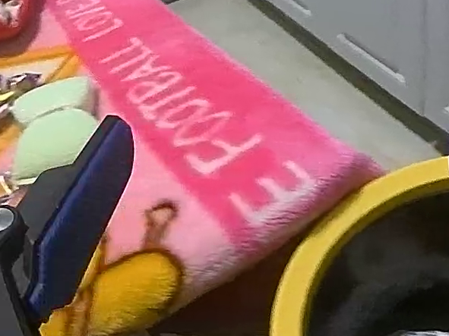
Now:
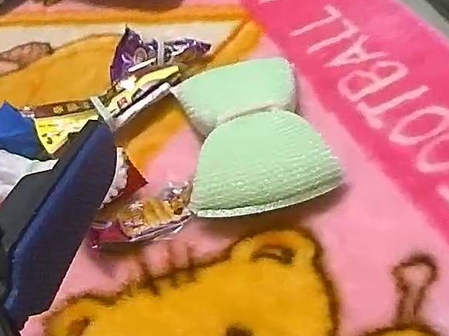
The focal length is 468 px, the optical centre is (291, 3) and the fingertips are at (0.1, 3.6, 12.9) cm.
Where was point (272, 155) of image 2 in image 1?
[61, 137]
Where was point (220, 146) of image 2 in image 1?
[31, 137]
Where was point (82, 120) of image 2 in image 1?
out of view
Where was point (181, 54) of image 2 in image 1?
[19, 83]
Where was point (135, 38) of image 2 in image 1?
out of view
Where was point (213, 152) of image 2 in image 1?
[26, 142]
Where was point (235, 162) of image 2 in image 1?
[41, 148]
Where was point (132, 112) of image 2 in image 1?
out of view
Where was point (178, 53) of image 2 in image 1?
[17, 82]
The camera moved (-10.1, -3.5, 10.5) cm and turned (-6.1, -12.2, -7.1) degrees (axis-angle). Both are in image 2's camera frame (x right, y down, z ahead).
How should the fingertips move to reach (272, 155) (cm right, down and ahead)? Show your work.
In image 1: (61, 137)
Lens distortion: too large to triangulate
Depth by eye ≈ 24.4 cm
Right of the camera ≈ -1.0 cm
Down from the camera ≈ 8.3 cm
Offset = (right, down, depth) − fingertips = (-1.0, 8.3, 24.4) − (0.1, 3.6, 12.9) = (-1.1, 4.7, 11.5) cm
Would the fingertips close on that exact spot? no
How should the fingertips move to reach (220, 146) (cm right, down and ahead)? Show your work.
In image 1: (31, 137)
Lens distortion: too large to triangulate
Depth by eye ≈ 25.3 cm
Right of the camera ≈ -4.0 cm
Down from the camera ≈ 8.1 cm
Offset = (right, down, depth) − fingertips = (-4.0, 8.1, 25.3) − (0.1, 3.6, 12.9) = (-4.1, 4.5, 12.4) cm
Would the fingertips close on that exact spot? no
